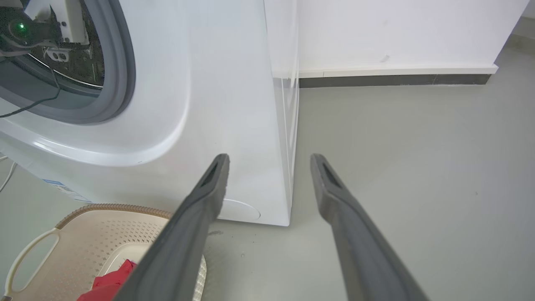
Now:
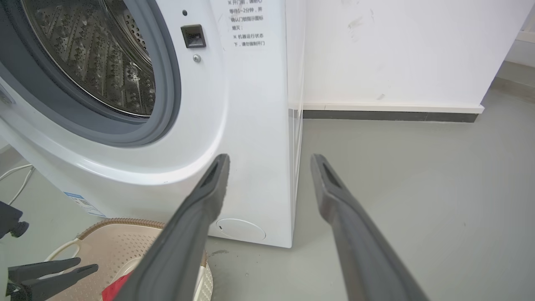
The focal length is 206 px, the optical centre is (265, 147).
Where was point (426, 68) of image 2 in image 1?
[436, 23]
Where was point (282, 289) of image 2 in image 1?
[280, 270]
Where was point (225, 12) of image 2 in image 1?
out of view
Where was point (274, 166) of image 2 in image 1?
[259, 137]
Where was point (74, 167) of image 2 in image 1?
[41, 150]
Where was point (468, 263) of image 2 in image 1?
[479, 235]
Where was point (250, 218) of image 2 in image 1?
[240, 198]
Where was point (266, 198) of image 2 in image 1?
[255, 175]
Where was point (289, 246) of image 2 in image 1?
[286, 224]
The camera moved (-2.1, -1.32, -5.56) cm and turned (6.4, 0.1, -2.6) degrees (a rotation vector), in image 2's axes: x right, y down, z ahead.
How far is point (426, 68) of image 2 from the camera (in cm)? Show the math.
Same point in image 1: (436, 23)
Lens distortion: too large to triangulate
Depth by eye: about 70.7 cm
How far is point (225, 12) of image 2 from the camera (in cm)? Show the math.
Same point in image 1: out of view, so can't triangulate
Depth by eye: about 18.1 cm
